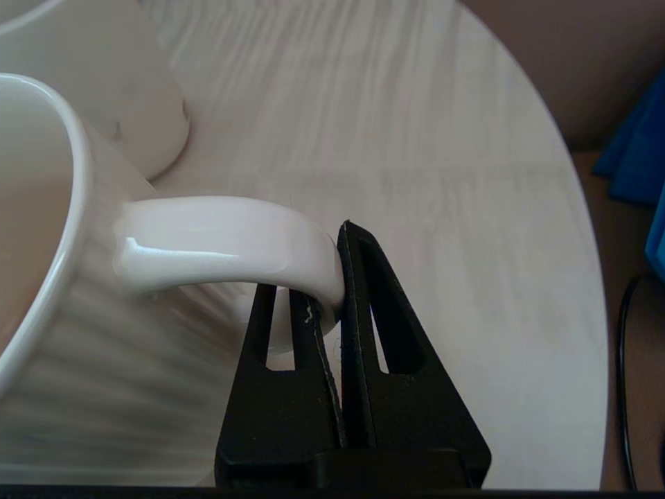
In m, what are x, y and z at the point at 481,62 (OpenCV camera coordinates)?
(0.076, -0.097, 0.237)

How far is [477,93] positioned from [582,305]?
11.3 cm

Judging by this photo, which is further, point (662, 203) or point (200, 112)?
point (662, 203)

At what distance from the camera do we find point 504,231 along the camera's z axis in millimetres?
193

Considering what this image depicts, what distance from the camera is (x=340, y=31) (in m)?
0.261

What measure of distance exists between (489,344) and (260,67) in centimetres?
19.1

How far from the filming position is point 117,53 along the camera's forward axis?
0.167m

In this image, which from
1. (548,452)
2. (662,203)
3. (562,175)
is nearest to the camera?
(548,452)

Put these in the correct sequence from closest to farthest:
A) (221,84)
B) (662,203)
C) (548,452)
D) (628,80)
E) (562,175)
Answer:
(548,452), (562,175), (221,84), (662,203), (628,80)

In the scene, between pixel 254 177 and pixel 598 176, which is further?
pixel 598 176

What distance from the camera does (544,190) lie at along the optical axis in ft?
0.655

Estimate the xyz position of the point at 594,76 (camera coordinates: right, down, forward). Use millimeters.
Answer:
(279, -185, 501)

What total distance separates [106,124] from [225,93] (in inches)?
3.21

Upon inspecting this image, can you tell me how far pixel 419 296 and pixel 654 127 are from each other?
0.412 m

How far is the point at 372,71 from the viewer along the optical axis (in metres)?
0.243

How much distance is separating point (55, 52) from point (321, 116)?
0.123 m

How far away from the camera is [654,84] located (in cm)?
44.0

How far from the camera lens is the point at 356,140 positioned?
0.222 m

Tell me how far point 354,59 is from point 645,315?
0.401 m

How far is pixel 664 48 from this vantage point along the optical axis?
46.7 cm

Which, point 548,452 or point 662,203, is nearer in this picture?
point 548,452

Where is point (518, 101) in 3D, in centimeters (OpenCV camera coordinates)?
(8.9, -7.1, 22.3)

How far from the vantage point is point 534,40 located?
462 mm
